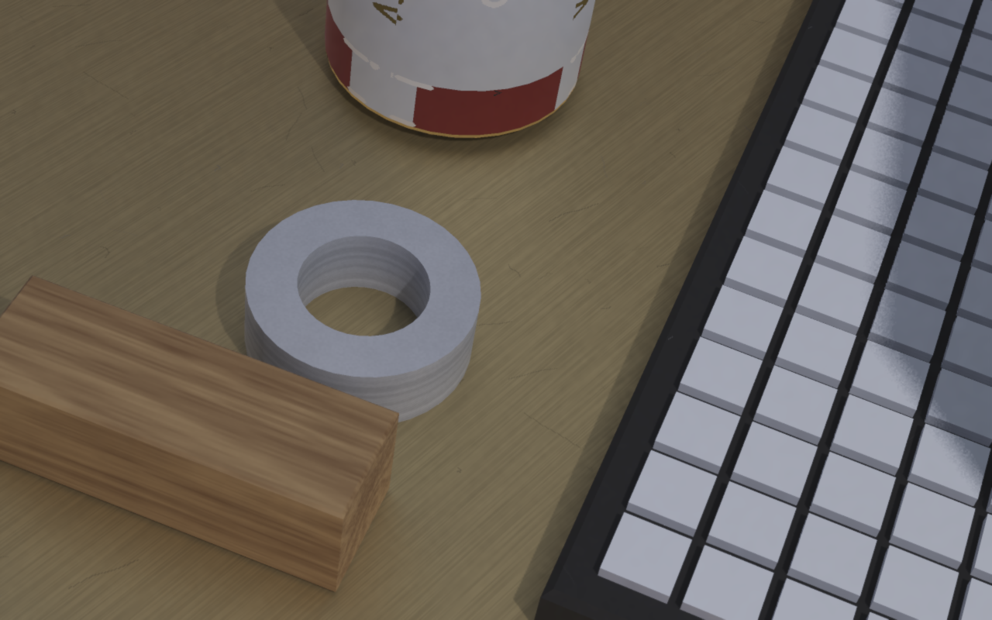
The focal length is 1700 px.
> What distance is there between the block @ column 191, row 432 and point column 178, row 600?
3.8 cm
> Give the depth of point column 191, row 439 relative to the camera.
35.8 cm
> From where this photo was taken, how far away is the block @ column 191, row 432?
35.9 cm
